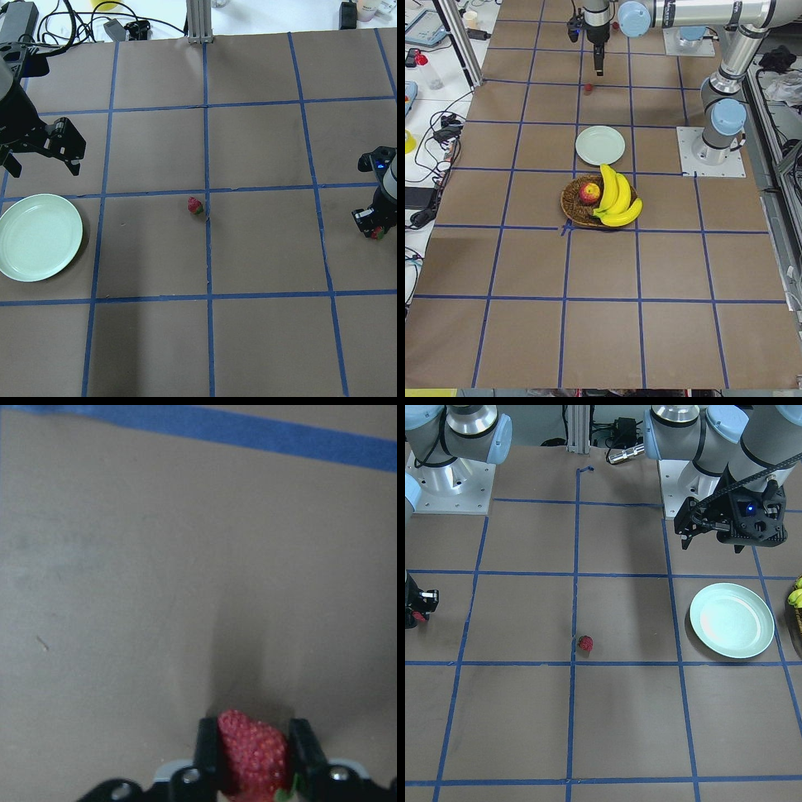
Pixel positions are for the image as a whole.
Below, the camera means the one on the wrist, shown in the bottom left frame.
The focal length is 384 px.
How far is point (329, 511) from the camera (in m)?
0.136
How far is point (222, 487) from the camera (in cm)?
13.3
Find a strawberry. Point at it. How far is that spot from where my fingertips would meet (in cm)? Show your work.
Where the fingertips would meet: pixel (253, 743), depth ≈ 16.0 cm
Strawberry: pixel (252, 751), depth ≈ 13.5 cm
Forward = object depth - fingertip depth = 13.5 - 16.0 = -2.5 cm
Right of the fingertips ≈ -0.2 cm
Down from the fingertips ≈ -0.6 cm
Straight-line distance = √(forward² + right² + down²) = √((-2.5)² + (-0.2)² + (-0.6)²) = 2.6 cm
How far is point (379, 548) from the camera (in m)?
0.140
